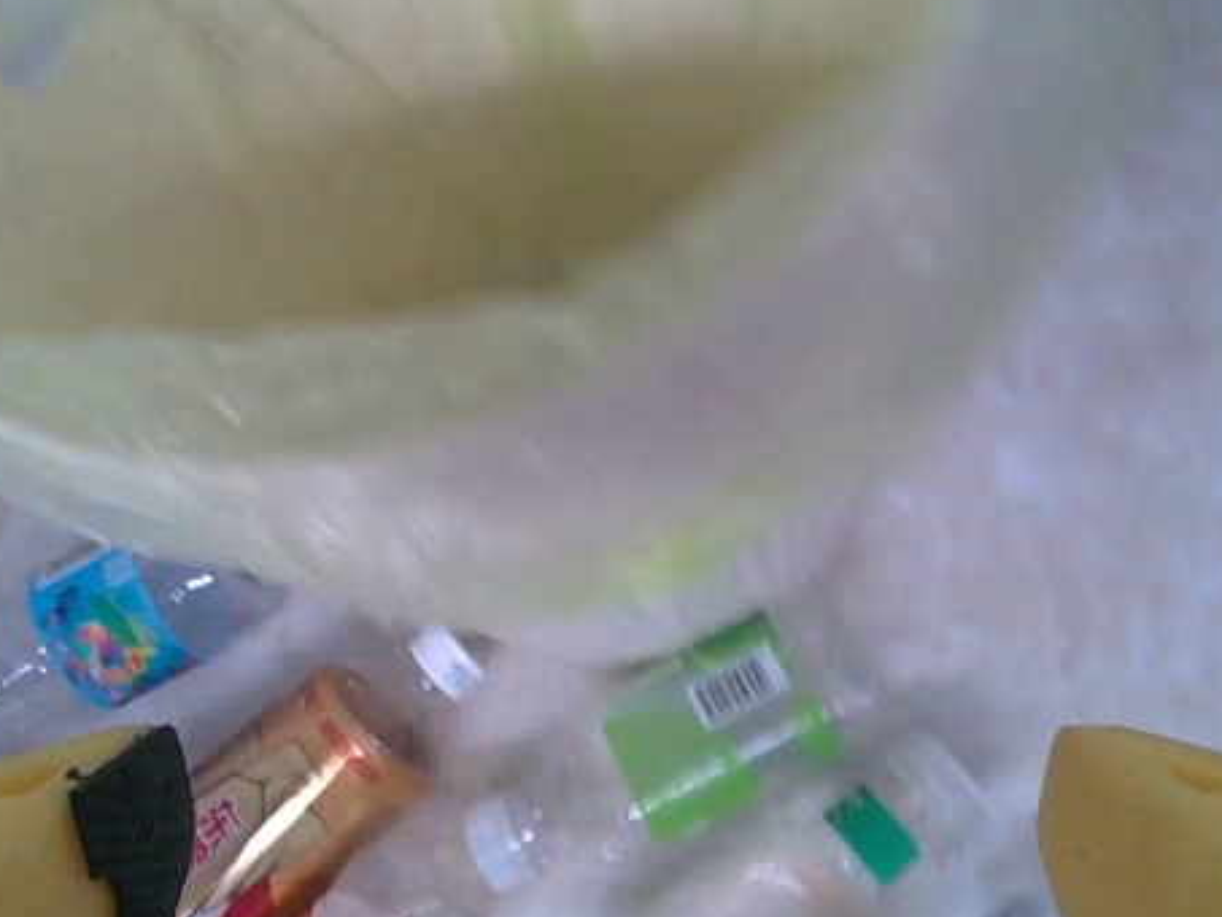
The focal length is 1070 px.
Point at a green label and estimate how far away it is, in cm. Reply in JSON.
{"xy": [718, 724], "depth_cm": 37.1}
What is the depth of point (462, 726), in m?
0.45
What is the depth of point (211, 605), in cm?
44.2
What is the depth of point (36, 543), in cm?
52.9
